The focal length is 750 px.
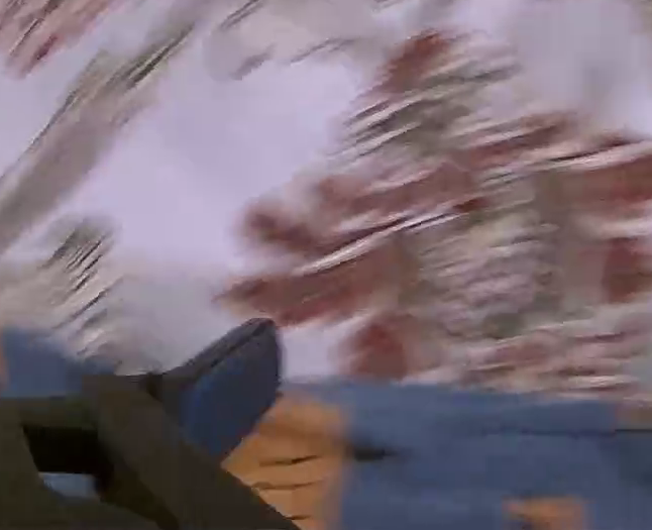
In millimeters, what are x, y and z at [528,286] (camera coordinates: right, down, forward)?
(62, 7, 229)

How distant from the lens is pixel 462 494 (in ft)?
0.603

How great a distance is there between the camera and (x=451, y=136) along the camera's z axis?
0.896 ft

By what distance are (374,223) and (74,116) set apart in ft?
0.420

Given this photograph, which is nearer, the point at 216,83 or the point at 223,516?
the point at 223,516

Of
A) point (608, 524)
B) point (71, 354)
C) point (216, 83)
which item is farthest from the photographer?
point (216, 83)

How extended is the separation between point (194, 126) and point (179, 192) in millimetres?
35

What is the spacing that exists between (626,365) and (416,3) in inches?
7.64

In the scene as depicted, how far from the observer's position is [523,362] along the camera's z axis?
21.7 centimetres

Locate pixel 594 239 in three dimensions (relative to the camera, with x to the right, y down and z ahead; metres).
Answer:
(0.082, -0.007, 0.223)

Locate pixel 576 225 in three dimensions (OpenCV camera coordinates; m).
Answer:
(0.078, -0.012, 0.228)

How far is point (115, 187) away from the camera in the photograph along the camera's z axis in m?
0.262

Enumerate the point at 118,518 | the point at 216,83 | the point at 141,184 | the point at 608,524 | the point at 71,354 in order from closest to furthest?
1. the point at 118,518
2. the point at 608,524
3. the point at 71,354
4. the point at 141,184
5. the point at 216,83

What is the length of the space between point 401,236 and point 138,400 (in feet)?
0.546

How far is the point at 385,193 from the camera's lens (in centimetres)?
26.3

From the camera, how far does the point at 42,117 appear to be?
11.22 inches

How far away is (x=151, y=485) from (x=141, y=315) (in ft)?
0.516

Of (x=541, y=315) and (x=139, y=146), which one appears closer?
(x=541, y=315)

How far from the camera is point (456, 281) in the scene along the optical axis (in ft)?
0.767

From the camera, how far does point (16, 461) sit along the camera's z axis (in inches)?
2.90

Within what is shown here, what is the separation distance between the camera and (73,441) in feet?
0.270

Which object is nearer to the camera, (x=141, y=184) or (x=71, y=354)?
(x=71, y=354)

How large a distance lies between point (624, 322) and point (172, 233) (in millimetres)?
146
